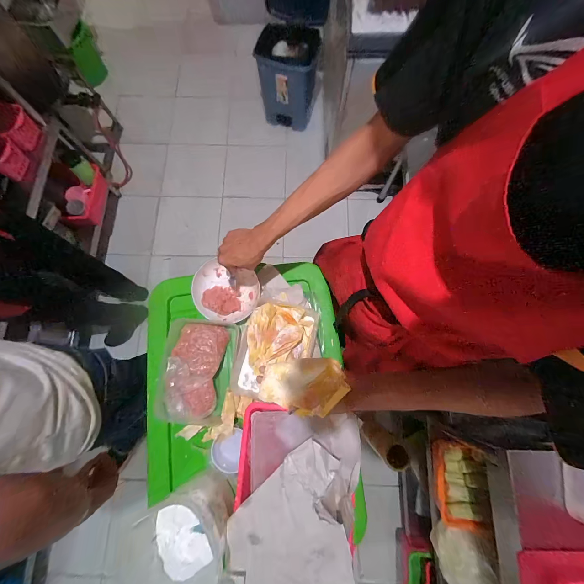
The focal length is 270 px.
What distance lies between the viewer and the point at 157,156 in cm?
186.7

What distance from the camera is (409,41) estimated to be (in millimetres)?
289

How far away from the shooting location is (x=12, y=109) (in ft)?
3.604

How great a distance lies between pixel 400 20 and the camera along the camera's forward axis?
2.866 feet

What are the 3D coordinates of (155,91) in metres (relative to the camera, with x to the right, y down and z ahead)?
(-0.994, -1.455, 1.946)

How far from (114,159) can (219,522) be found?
2.009m

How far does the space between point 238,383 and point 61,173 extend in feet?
4.724

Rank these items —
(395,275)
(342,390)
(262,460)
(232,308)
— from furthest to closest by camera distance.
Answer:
(232,308)
(262,460)
(342,390)
(395,275)

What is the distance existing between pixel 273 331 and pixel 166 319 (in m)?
0.312

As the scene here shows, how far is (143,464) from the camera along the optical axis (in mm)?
1494

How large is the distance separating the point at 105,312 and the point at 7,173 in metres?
0.724

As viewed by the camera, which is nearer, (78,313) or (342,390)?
(342,390)

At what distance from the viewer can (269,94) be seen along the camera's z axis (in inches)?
63.57

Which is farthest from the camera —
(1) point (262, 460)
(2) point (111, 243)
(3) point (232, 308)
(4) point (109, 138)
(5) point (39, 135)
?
(4) point (109, 138)

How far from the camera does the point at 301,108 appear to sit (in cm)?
173.2

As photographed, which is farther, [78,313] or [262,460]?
[78,313]

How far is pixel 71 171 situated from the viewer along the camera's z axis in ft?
4.442

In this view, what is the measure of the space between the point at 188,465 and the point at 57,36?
8.527 ft

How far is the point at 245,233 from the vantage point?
1.813 feet

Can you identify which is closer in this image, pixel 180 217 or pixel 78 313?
pixel 78 313

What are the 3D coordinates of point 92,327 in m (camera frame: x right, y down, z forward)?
(-1.081, 0.192, 1.456)

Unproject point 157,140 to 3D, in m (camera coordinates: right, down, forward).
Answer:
(-0.952, -1.072, 1.902)

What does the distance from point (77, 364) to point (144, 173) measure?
1.631m
